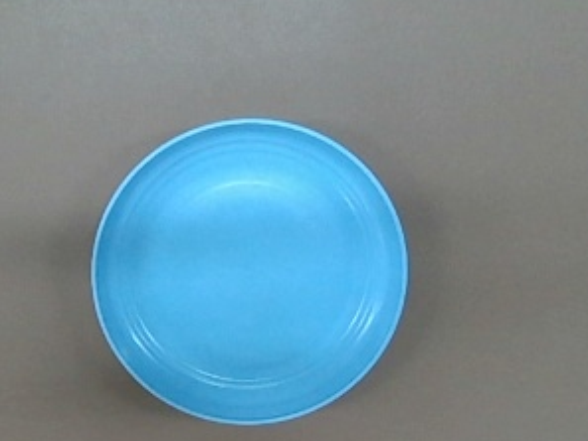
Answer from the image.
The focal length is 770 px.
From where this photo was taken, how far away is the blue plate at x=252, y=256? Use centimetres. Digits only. 49.6
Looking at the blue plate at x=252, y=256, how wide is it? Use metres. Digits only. 0.196
